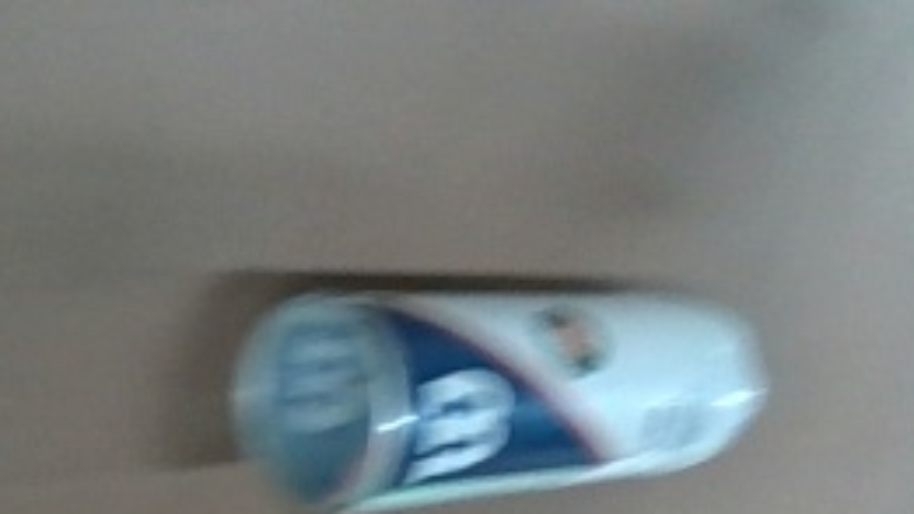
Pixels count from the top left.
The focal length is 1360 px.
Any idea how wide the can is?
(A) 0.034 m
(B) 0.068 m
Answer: B
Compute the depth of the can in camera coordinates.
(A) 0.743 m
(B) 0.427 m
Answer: B
